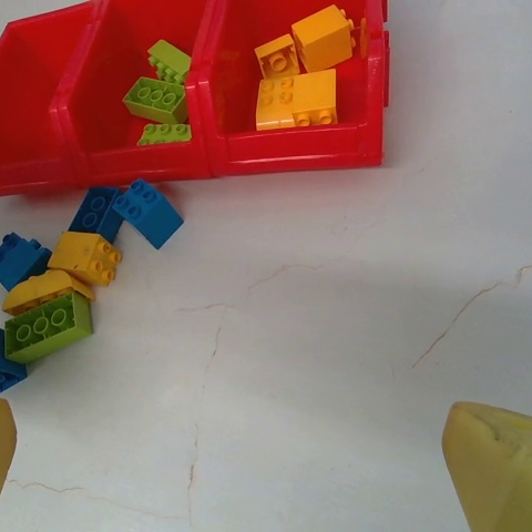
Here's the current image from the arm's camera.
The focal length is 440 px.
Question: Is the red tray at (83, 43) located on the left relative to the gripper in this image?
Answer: yep

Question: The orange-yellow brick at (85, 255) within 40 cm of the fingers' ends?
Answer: yep

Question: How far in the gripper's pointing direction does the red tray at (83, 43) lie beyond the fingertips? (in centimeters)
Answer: Approximately 35.0 cm.

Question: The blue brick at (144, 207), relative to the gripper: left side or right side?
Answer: Left, I think.

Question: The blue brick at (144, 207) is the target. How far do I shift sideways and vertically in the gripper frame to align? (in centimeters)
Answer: The sideways and vertical offset from the gripper's axis to the blue brick at (144, 207) is 6.1 cm to the left and 3.4 cm down.

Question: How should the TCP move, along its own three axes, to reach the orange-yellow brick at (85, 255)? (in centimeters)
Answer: You'd move 10.7 cm to the left, 6.9 cm down and 22.8 cm forward.

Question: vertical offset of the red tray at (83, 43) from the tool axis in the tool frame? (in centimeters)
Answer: For the arm to point straight at the red tray at (83, 43), its up/down shift in the end effector's frame is 7.6 cm up.

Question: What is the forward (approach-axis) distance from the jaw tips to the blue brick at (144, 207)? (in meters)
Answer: 0.237 m.

